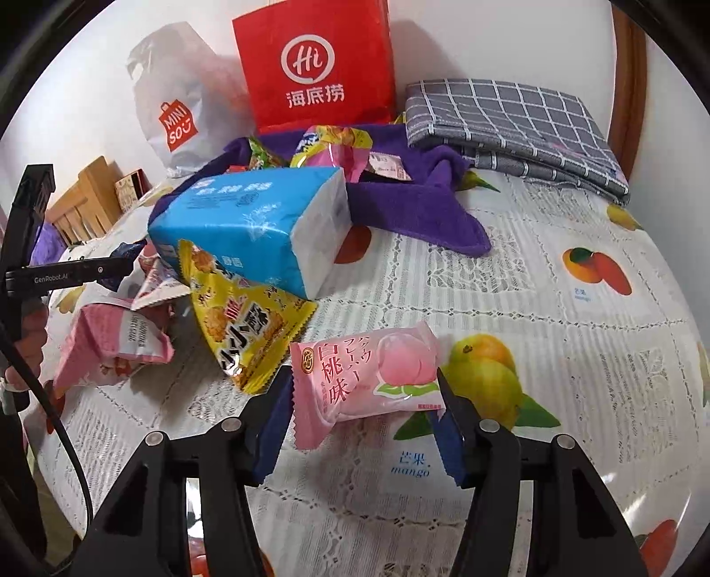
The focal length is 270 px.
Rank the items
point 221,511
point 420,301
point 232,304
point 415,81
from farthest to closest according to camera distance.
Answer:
1. point 415,81
2. point 420,301
3. point 232,304
4. point 221,511

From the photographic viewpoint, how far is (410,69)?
352 mm

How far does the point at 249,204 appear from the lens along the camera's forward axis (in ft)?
0.516

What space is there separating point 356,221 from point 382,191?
37mm

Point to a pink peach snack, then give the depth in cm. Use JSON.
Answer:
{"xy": [368, 382], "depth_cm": 9.7}

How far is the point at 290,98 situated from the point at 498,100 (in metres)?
0.335

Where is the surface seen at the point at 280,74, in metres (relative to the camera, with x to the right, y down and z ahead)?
(-0.122, -0.348, 0.296)

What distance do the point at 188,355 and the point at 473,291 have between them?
0.196m

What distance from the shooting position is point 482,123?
0.885ft

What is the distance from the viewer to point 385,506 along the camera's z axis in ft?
0.310

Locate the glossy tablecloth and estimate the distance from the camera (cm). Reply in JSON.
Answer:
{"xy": [577, 355], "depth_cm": 12.8}

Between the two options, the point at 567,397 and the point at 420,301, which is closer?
the point at 567,397

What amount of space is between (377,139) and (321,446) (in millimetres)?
378

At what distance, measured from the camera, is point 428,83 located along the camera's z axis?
1.144 feet

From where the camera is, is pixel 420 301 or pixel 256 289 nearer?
pixel 256 289

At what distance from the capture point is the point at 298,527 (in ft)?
0.296

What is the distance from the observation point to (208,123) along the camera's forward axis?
34.3 centimetres

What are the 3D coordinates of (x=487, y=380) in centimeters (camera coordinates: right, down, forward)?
(6.7, 4.1, 13.0)

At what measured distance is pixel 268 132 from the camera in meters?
0.382
